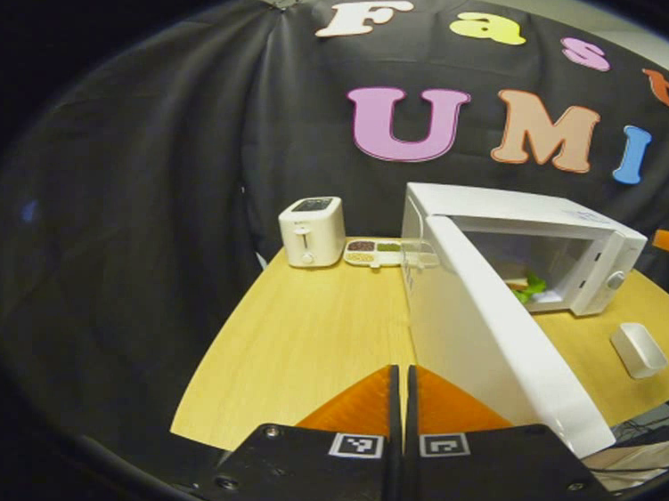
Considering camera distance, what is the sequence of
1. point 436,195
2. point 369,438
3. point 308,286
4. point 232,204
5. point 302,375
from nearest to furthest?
point 369,438
point 302,375
point 436,195
point 308,286
point 232,204

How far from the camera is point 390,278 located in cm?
60.5

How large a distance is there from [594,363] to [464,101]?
0.748 m

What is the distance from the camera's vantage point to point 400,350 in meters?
0.393

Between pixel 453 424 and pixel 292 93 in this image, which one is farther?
pixel 292 93

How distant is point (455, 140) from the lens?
2.162 ft

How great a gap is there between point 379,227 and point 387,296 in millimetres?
355

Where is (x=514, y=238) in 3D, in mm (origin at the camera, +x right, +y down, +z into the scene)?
(357, -33, 486)

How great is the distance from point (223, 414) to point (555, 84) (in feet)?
3.675

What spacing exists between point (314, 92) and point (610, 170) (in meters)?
0.959

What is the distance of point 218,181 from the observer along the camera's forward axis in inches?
28.29

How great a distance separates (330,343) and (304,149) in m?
0.605

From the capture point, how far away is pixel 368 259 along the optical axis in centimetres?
69.1

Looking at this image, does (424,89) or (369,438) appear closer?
(369,438)

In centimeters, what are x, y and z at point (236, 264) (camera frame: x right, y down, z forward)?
(-30.7, 4.5, 84.7)

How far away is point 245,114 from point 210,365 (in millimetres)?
742

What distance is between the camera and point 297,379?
0.350 metres

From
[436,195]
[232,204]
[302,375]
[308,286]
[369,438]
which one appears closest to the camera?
[369,438]

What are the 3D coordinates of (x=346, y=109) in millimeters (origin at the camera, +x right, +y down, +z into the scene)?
(11, -448, 707)

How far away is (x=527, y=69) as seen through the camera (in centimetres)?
50.5

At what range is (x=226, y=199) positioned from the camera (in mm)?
765

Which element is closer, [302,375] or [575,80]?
[302,375]

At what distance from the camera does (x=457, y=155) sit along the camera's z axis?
67.8cm
